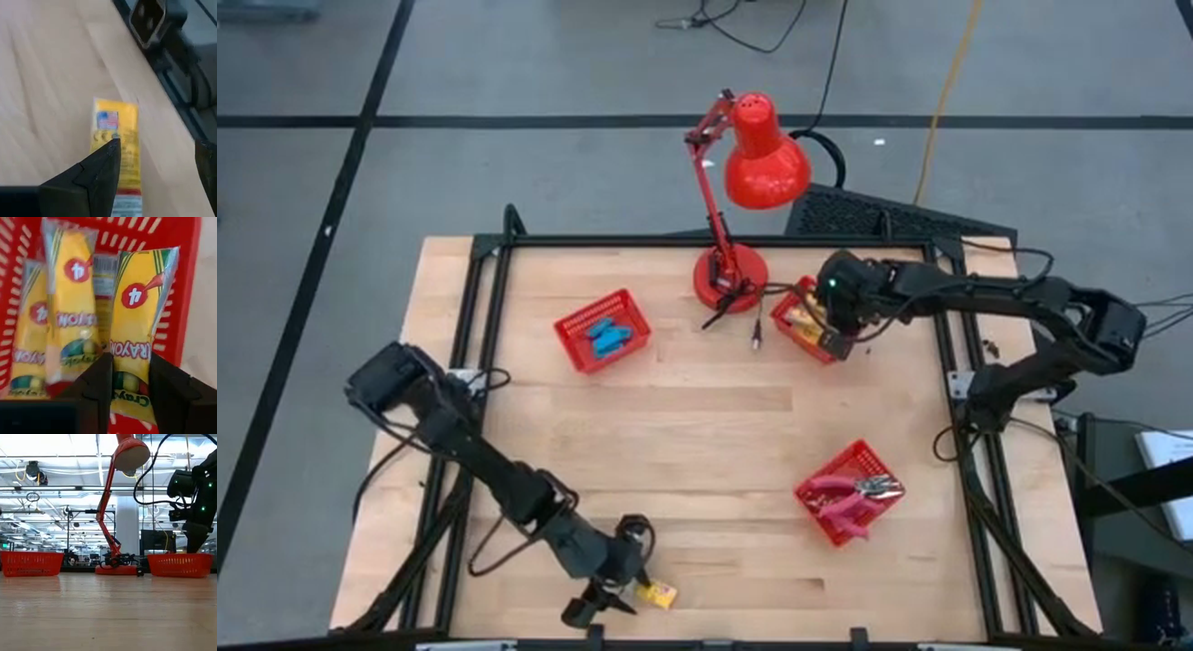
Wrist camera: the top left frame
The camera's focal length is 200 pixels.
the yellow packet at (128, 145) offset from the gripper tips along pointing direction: 1.9 cm.
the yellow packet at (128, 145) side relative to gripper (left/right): Left.
